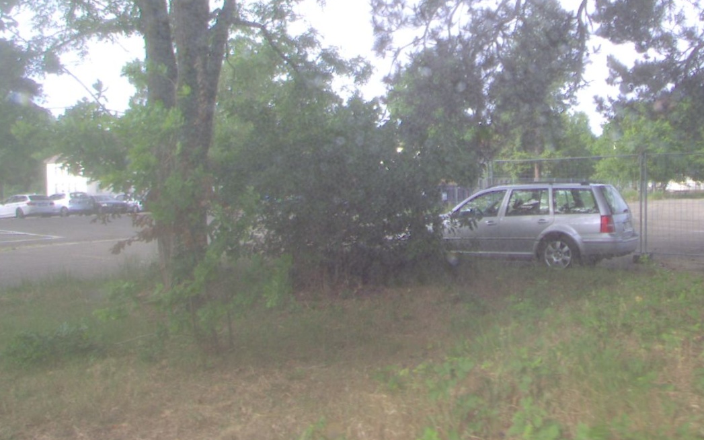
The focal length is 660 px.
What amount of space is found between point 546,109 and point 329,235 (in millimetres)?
3875

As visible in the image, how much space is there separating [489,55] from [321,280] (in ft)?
11.7

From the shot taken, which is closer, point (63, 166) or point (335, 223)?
point (63, 166)

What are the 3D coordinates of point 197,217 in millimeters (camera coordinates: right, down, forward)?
(-1166, -21, 5252)

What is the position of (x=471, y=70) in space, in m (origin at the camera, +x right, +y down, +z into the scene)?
(1.54, -1.85, 8.30)

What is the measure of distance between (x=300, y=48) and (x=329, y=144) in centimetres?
335

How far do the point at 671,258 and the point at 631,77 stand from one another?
375cm

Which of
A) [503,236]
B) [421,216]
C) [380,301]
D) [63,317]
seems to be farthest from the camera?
[503,236]

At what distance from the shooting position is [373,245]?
327 inches

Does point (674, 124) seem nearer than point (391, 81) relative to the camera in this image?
No

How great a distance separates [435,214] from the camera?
27.5 feet

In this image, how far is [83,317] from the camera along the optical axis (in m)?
7.11

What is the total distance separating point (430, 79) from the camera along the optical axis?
8.45m

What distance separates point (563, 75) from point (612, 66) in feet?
17.1

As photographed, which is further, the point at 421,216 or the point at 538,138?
the point at 421,216

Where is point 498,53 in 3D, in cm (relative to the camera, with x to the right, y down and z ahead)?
(175, -191, 766)

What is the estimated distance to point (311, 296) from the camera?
824 cm

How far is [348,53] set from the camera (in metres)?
11.4

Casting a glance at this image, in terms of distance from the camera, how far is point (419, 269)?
8408 mm

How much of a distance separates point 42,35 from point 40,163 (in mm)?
4664

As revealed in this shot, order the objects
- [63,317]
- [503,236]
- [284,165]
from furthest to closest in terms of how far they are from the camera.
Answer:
1. [503,236]
2. [284,165]
3. [63,317]

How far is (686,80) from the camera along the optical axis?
34.5ft

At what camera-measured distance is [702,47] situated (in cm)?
1096
